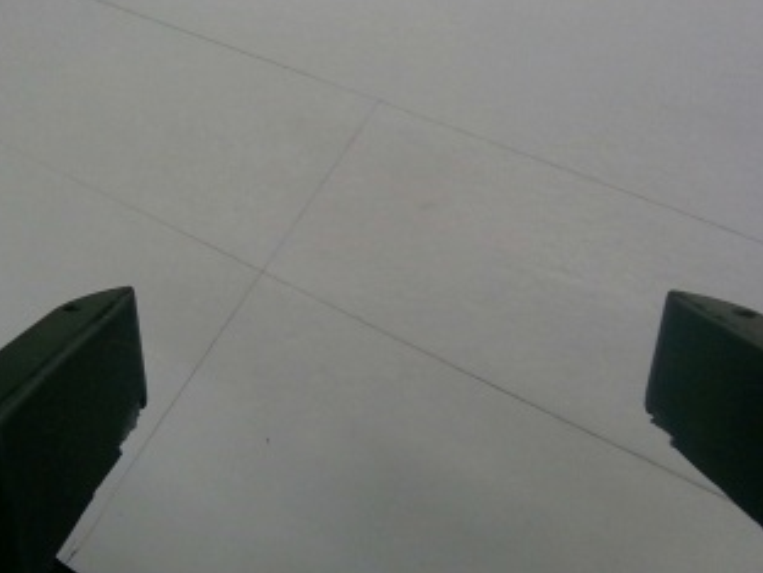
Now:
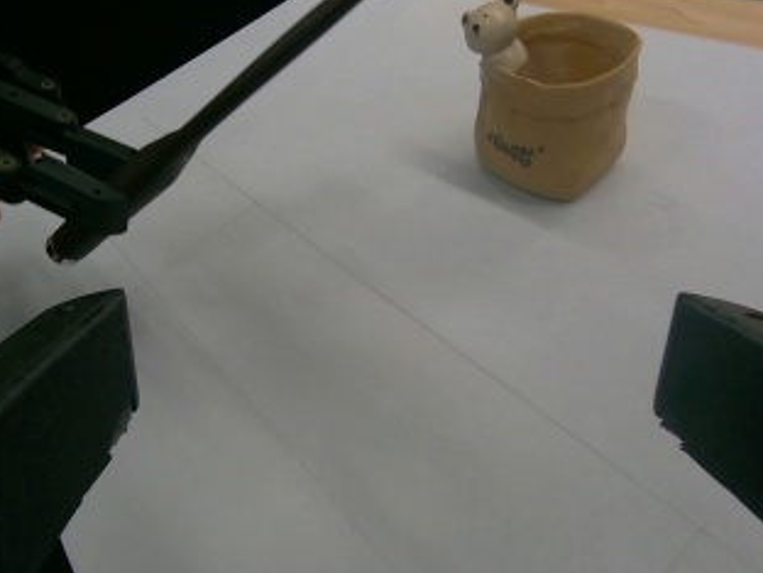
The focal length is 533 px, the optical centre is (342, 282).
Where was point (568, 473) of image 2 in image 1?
[272, 93]
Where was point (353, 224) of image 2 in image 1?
out of view
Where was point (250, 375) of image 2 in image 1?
out of view
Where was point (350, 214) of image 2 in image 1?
out of view
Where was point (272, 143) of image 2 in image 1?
out of view
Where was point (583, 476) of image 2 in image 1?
[285, 91]
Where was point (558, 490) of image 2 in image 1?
[264, 107]
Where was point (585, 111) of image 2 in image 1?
out of view
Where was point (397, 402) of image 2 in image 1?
[105, 77]
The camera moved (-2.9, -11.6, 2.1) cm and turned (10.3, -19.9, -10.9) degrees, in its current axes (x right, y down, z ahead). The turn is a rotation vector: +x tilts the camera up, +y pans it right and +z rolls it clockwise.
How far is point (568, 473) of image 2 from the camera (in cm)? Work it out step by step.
Same point in image 1: (272, 93)
Lens distortion: small
Without the rotation = (272, 93) rotated by (-10.3, 19.9, 10.9) degrees = (485, 201)
Disparity in y = 201 − 473 = -272 px
Pixels from centre = 201 − 282 = -81 px
Depth = (focal length × move down − pixels from centre × move ahead) / disparity = (533 × (-11.6) − (-81) × 2.1) / (-272) = (-6182.8 − (-170.1)) / (-272) = -6012.7 / (-272) = 22.1 cm
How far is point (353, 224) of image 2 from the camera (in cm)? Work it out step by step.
Same point in image 1: out of view, so can't triangulate
Estimated depth ≈ 34.3 cm
